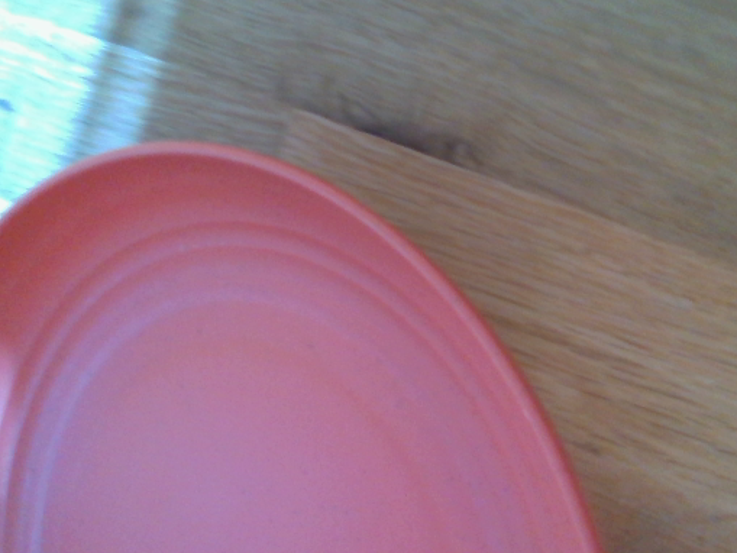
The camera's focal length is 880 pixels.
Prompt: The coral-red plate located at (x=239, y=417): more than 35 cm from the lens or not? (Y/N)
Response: N

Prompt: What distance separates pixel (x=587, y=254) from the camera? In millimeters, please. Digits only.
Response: 186

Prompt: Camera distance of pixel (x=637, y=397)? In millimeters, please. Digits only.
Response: 183

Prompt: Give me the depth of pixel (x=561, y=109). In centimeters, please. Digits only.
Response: 18.7

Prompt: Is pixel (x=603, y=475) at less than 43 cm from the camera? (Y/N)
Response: Y

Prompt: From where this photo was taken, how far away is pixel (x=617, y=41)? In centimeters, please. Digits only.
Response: 18.4

